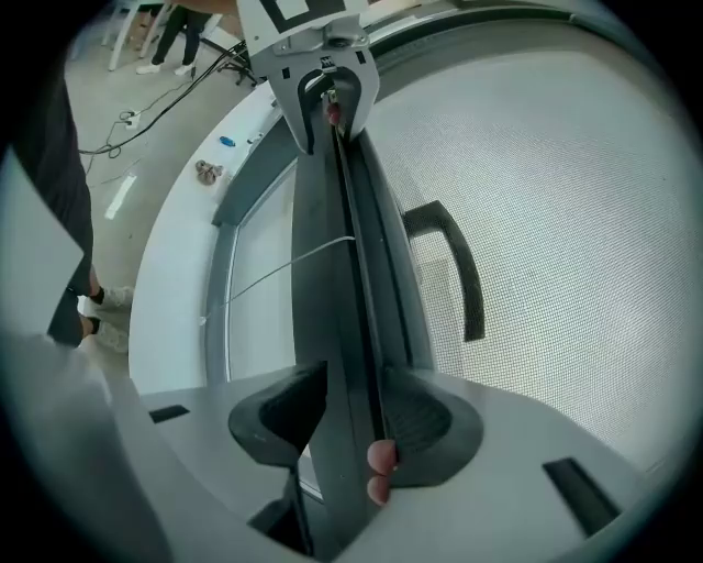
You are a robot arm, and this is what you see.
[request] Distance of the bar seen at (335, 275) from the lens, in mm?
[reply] ~130 mm
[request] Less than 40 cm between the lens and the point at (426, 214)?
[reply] yes
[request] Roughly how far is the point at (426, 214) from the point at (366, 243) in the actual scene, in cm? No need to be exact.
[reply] ~7 cm
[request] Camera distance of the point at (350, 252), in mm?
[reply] ~128 mm
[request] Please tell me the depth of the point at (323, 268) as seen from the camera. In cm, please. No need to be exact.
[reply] ~14 cm
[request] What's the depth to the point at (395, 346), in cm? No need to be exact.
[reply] ~11 cm
